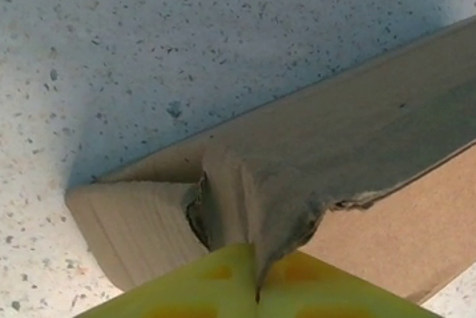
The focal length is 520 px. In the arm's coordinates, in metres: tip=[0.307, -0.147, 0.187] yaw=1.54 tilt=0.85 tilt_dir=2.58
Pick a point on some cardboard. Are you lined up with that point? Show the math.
Cardboard: at (444, 117)
Where the gripper would land if it went straight down: (112, 240)
Offset right in the image ≈ 0.046 m
Offset up in the image ≈ 0.032 m
Image right, in the arm's axes = (cos(yaw), sin(yaw)) = (cos(1.54), sin(1.54)) = (0.031, 1.000)
Image up, in the arm's axes = (-sin(yaw), cos(yaw)) = (-1.000, 0.031)
Move = offset right × image right + offset up × image up = 0.046 × (0.031, 1.000) + 0.032 × (-1.000, 0.031) = (-0.031, 0.047) m
New position = tip + move = (0.307, -0.147) + (-0.031, 0.047) = (0.276, -0.100) m
Distance to move = √((-0.031)² + 0.047²) = 0.056 m
Lined up (within 0.02 m)? 0.056 ≥ 0.02, so no
